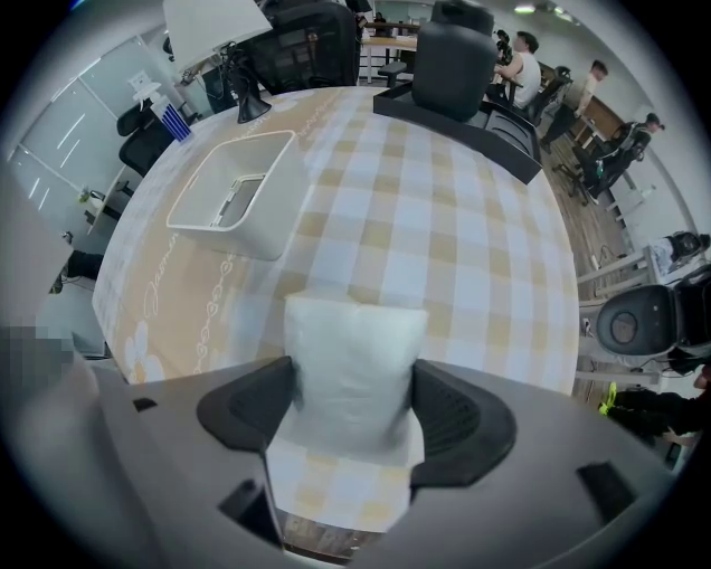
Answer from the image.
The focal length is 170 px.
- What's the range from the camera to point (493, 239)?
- 15.9 cm
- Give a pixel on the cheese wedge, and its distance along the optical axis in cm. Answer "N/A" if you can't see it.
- N/A
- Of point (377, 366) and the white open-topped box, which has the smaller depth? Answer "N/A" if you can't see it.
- point (377, 366)
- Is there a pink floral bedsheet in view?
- no
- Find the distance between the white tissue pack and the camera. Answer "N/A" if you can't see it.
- 8.1 cm
